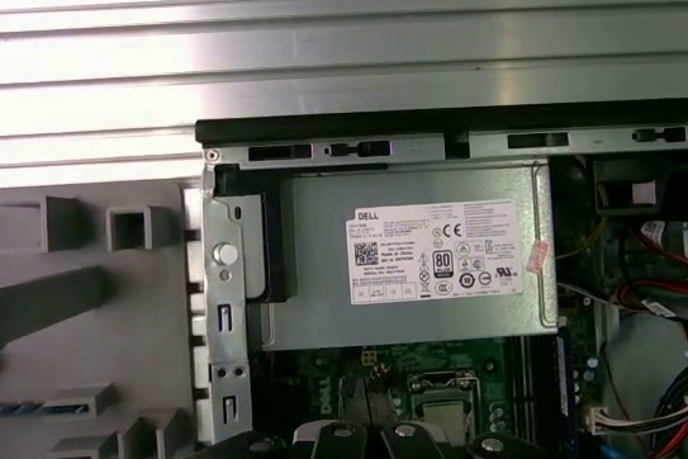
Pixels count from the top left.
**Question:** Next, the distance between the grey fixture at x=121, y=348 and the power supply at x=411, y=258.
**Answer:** 25.5 centimetres

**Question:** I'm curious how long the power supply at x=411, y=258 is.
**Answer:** 12.1 centimetres

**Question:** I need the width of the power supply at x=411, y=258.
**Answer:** 8.1 centimetres

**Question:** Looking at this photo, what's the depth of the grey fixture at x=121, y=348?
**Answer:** 36.9 centimetres

